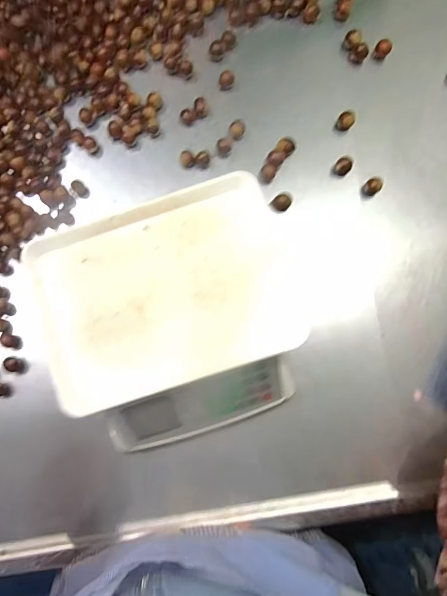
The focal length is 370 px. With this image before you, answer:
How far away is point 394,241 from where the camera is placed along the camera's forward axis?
1.747 feet

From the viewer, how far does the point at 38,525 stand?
1.576 ft

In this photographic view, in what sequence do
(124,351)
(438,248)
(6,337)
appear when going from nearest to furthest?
(124,351) < (6,337) < (438,248)

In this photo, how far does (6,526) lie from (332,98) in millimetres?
747

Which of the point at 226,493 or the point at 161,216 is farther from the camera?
the point at 226,493

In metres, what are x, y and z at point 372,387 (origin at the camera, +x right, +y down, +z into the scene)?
(0.191, 0.119, 0.510)

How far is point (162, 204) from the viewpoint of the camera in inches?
17.32

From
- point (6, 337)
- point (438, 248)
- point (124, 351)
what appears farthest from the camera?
point (438, 248)

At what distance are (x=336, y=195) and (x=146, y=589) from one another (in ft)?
1.643

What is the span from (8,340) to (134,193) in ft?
0.893

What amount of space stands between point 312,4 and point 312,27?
0.026 m

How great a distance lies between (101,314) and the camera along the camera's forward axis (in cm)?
41.3

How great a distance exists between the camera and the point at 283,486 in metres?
0.510

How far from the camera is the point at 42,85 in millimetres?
537

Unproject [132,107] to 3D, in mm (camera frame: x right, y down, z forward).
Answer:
(-132, -271, 535)

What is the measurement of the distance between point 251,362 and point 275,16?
1.693 feet

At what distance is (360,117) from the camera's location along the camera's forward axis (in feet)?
1.870

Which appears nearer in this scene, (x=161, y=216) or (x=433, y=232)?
(x=161, y=216)

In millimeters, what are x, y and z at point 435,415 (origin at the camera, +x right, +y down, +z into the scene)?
(267, 152, 506)

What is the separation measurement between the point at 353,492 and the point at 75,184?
54.7 cm

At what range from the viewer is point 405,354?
50.6 centimetres

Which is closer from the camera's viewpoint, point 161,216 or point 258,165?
point 161,216

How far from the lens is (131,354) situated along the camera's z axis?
1.347 ft
